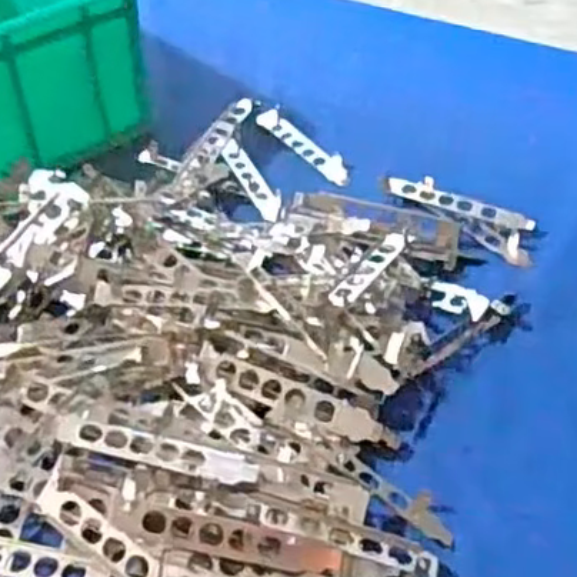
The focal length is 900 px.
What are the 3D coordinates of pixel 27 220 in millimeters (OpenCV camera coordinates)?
(-178, -47, 623)

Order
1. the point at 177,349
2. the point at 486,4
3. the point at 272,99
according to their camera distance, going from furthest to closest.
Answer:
1. the point at 486,4
2. the point at 272,99
3. the point at 177,349

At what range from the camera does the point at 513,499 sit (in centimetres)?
50.7

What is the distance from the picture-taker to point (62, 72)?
0.73 metres

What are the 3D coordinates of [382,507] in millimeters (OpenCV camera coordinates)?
(51, 118, 498)

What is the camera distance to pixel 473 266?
652mm

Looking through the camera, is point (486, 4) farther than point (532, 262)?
Yes

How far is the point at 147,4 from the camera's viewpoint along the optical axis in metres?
0.99

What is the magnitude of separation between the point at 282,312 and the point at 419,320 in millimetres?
90

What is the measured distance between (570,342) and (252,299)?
0.21 m

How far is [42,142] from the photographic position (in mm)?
744

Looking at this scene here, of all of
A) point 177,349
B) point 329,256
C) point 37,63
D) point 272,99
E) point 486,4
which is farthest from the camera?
point 486,4

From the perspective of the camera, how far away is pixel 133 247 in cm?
63.1

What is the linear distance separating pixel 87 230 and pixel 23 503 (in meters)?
0.20

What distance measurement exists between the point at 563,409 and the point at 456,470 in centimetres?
8.4

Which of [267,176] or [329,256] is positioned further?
[267,176]

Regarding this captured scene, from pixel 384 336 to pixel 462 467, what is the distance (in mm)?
95

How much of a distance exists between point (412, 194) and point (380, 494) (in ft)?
0.92

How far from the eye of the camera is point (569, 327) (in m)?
0.60

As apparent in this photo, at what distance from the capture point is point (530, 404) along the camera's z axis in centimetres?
56.0

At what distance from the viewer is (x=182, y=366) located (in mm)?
562

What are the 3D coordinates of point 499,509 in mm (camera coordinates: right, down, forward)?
(116, 120, 503)

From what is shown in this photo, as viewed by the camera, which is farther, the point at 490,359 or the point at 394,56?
the point at 394,56
